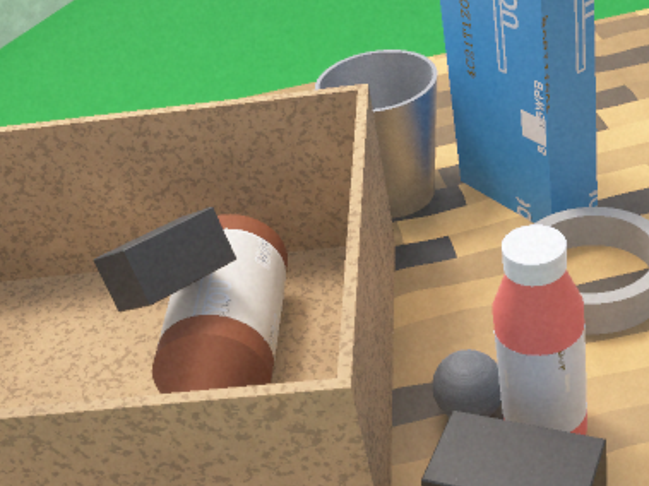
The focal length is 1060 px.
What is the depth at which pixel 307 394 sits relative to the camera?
0.451 m

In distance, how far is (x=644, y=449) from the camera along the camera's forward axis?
0.541m

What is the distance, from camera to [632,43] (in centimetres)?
87.9

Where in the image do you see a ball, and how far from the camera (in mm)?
(468, 384), 554 mm

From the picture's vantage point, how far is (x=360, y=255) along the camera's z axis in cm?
52.6

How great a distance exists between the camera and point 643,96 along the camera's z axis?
81.1 cm

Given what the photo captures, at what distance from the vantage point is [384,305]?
61.3 centimetres

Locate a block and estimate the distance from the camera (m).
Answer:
(165,260), 0.564 m

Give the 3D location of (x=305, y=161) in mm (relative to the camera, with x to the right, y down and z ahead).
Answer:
(-12, -52, 682)

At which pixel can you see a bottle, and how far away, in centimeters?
[540, 332], 49.7 centimeters

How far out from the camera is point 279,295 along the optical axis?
2.089 ft

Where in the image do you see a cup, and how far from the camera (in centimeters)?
[401,122], 68.7 centimeters

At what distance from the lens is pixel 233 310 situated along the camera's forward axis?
59.0 centimetres

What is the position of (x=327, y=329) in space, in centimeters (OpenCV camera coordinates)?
(0.2, 5.4, 65.7)
